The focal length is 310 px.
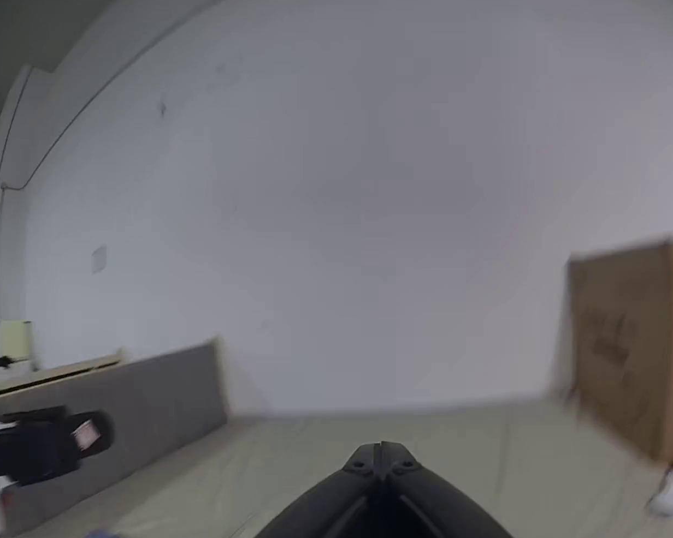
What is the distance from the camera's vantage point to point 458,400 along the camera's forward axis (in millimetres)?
1032

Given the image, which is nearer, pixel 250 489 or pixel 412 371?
pixel 250 489

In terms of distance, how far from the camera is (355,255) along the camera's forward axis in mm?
1213

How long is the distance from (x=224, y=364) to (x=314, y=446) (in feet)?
2.206

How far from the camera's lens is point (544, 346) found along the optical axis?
3.098 feet

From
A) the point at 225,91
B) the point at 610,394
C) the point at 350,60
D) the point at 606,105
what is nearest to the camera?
the point at 610,394

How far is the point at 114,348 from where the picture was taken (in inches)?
67.04

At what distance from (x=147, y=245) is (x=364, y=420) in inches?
60.24

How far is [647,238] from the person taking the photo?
81.4cm

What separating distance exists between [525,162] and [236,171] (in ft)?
4.174

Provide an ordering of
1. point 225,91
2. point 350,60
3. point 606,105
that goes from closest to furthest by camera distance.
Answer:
1. point 606,105
2. point 350,60
3. point 225,91

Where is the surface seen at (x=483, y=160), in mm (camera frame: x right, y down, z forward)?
(544, -439, 1067)

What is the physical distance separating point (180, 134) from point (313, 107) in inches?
34.04

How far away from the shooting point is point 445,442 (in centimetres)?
78.2

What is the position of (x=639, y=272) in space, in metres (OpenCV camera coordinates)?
(0.685, -0.027, 0.478)

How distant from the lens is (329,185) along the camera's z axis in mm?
1270

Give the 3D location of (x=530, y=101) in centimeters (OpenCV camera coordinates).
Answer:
(75.3, -73.3, 100.3)

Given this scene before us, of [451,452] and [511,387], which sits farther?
[511,387]

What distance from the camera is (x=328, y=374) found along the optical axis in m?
1.212

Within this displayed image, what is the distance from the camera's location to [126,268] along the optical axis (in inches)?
66.76

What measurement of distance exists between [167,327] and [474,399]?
1553 mm

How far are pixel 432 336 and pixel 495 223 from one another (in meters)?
0.489

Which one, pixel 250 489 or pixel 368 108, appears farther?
pixel 368 108
